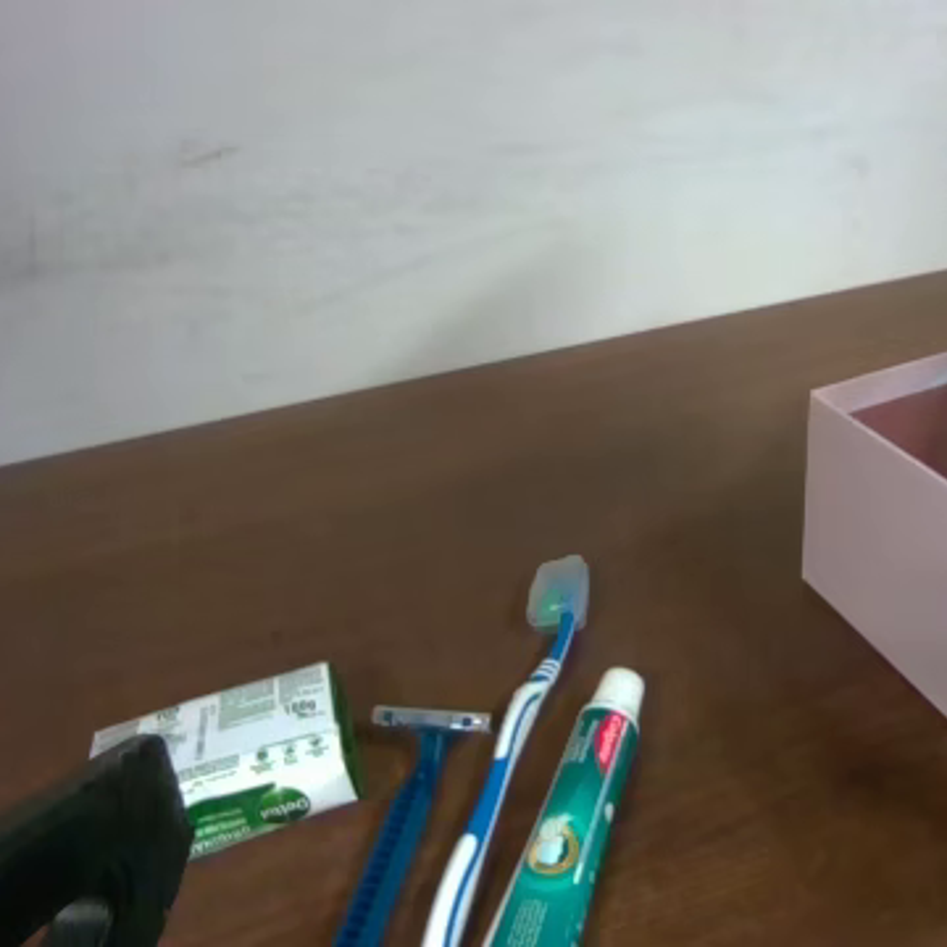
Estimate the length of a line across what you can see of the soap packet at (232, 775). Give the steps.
Actual size ≈ 5.4 cm
Edges: (206, 696), (253, 839)
Apparent size = √((253 - 206)² + (839 - 696)²) = 151 px
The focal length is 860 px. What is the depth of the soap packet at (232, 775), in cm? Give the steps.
Depth = focal length · actual size / apparent size = 860 · 5.4 / 151 = 30.8 cm
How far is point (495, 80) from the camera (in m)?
0.540
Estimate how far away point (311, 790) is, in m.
0.287
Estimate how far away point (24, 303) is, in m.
0.521
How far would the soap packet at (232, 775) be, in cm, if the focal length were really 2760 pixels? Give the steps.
Depth = focal length · actual size / apparent size = 2760 · 5.4 / 151 = 98.7 cm
